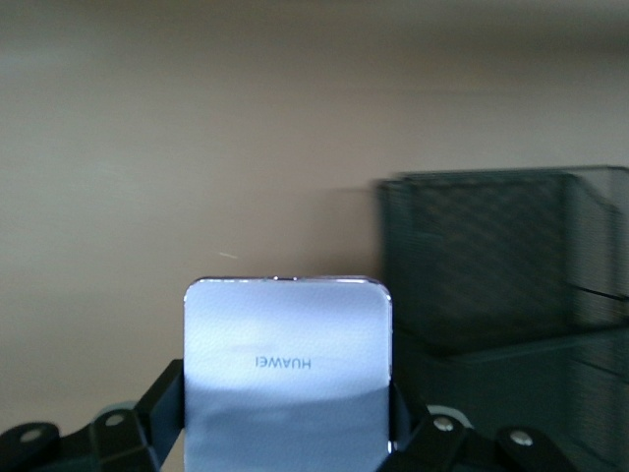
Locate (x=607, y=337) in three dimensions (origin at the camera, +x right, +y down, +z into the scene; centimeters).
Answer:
(32.2, 11.1, 41.7)

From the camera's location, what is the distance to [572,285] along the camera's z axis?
0.452 meters

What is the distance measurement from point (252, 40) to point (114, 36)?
12.8 centimetres

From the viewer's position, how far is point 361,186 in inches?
15.81

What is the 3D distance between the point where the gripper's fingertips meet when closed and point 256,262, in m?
0.230

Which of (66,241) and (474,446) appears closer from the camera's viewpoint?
(474,446)

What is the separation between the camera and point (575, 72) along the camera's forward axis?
1.460 ft

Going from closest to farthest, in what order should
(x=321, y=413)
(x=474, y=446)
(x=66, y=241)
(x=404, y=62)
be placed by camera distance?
(x=474, y=446), (x=321, y=413), (x=66, y=241), (x=404, y=62)

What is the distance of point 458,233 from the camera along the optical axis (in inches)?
16.65

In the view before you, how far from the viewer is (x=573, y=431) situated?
456 millimetres

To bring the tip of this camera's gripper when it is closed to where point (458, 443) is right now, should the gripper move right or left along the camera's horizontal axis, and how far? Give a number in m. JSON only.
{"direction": "right", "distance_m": 0.049}

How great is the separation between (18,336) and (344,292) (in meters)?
0.367

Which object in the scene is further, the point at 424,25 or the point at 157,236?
the point at 424,25

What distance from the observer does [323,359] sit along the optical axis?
0.129 metres

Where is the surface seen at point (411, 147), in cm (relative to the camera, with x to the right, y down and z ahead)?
(10.2, -9.8, 41.0)

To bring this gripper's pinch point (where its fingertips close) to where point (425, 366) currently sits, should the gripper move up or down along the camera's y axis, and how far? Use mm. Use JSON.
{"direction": "down", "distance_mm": 84}

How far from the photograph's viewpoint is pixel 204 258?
37.6cm

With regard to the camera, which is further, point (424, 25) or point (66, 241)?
point (424, 25)

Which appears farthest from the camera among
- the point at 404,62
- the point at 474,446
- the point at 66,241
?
the point at 404,62

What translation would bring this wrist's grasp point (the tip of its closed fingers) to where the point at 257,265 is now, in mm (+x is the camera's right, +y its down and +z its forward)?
(-49, -31, 222)

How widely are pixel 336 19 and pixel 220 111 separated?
15.5cm

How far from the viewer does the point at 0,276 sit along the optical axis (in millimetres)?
343

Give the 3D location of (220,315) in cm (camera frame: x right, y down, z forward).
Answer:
(-3.4, 2.7, 13.3)

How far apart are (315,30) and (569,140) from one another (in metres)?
0.321

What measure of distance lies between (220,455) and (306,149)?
0.308m

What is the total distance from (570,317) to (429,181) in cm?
24.5

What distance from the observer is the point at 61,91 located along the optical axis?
0.347 metres
